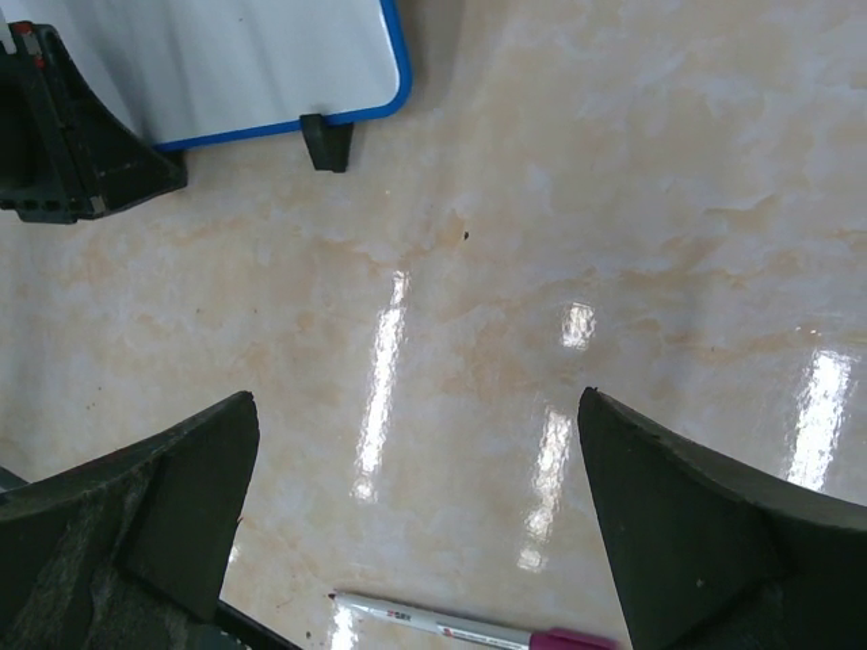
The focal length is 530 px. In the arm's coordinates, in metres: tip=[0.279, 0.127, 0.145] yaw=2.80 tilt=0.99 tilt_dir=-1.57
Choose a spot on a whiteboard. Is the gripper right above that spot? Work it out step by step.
Whiteboard: pixel (194, 73)
Going straight down, the gripper lands at: (540, 378)
Gap right in the image ≈ -0.185 m
Gap up in the image ≈ 0.171 m
Image right, in the arm's axes = (cos(yaw), sin(yaw)) = (cos(2.80), sin(2.80)) = (-0.942, 0.335)
Image up, in the arm's axes = (-sin(yaw), cos(yaw)) = (-0.335, -0.942)
Move = gap right × image right + gap up × image up = -0.185 × (-0.942, 0.335) + 0.171 × (-0.335, -0.942) = (0.117, -0.223) m
Goal = tip + move = (0.279, 0.127) + (0.117, -0.223) = (0.396, -0.096) m
Distance to move = √(0.117² + (-0.223)²) = 0.252 m
Lined up (within 0.02 m)? 0.252 ≥ 0.02, so no
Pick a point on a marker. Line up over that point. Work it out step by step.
Marker: pixel (470, 630)
Going straight down, the gripper lands at: (540, 378)
Gap right in the image ≈ -0.039 m
Gap up in the image ≈ -0.138 m
Image right, in the arm's axes = (cos(yaw), sin(yaw)) = (cos(2.80), sin(2.80)) = (-0.942, 0.335)
Image up, in the arm's axes = (-sin(yaw), cos(yaw)) = (-0.335, -0.942)
Move = gap right × image right + gap up × image up = -0.039 × (-0.942, 0.335) + (-0.138) × (-0.335, -0.942) = (0.083, 0.117) m
Goal = tip + move = (0.279, 0.127) + (0.083, 0.117) = (0.362, 0.244) m
Distance to move = √(0.083² + 0.117²) = 0.143 m
Lined up before the move (within 0.02 m)? 0.143 ≥ 0.02, so no
